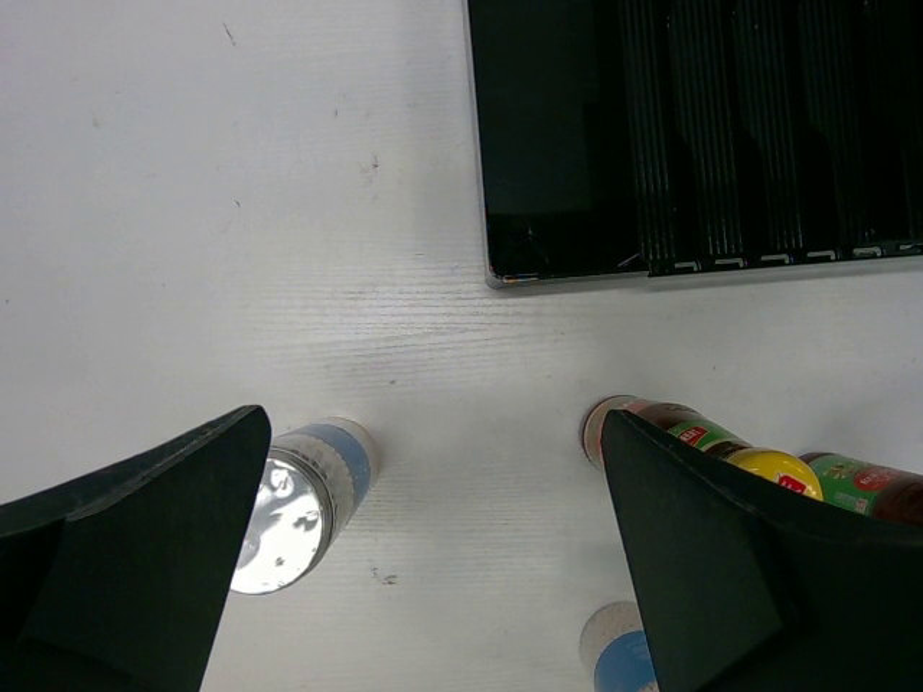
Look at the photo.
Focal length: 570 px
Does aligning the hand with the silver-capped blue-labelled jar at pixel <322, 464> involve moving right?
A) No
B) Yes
A
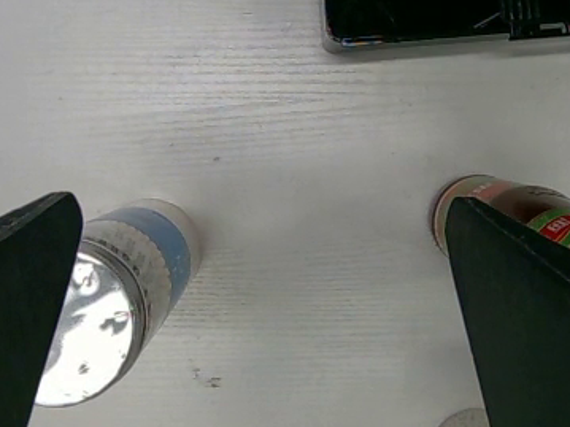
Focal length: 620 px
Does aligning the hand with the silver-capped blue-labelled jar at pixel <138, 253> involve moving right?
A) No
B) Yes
A
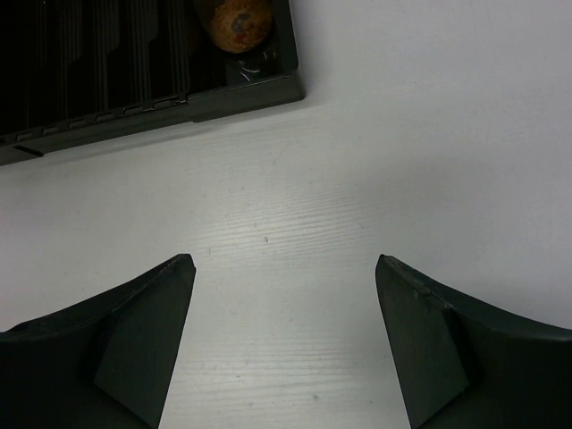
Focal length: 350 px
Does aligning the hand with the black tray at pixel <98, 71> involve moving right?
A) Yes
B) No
B
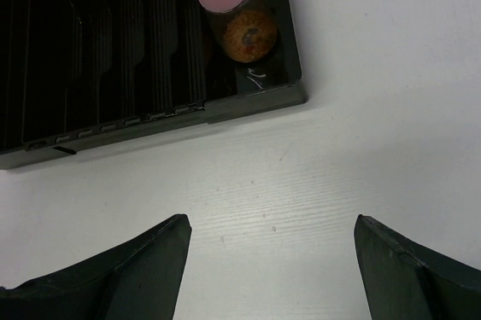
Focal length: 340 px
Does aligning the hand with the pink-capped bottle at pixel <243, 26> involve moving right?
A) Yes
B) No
B
